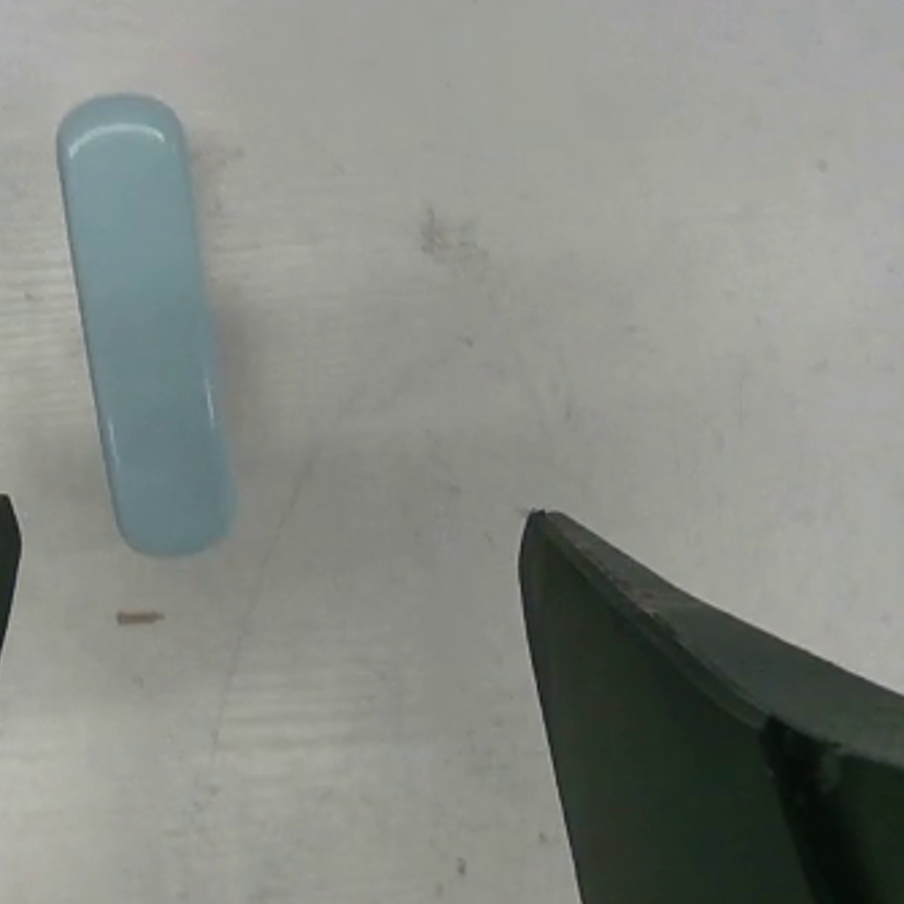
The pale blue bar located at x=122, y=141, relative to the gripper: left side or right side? Left.
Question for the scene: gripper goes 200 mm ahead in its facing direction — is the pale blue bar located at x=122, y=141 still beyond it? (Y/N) N.
